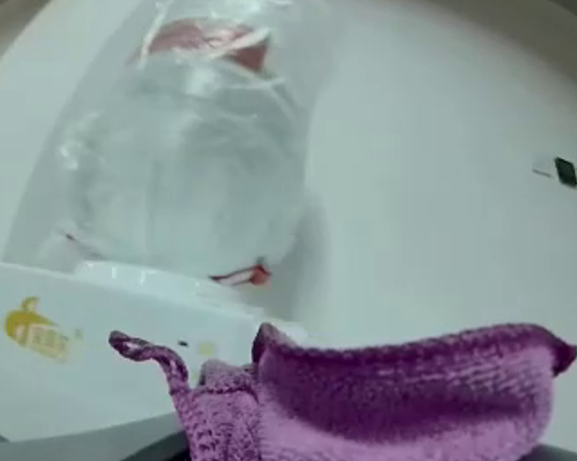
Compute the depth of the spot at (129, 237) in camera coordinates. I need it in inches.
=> It's 7.9 inches away.
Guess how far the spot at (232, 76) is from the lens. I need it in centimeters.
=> Approximately 21.8 centimeters.
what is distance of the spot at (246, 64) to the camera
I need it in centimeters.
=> About 22.9 centimeters from the camera.
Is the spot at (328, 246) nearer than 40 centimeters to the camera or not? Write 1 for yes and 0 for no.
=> 0
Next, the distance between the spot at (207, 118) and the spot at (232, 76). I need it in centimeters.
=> Best guess: 4.5 centimeters.
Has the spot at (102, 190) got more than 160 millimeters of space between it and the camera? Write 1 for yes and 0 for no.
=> 1
